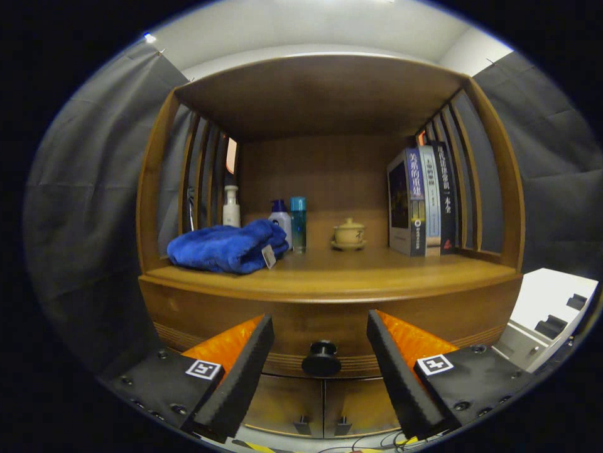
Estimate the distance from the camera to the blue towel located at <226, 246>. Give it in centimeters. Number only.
27.3
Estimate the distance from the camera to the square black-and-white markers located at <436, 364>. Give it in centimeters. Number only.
5.4
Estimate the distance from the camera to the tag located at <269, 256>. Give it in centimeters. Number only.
34.3
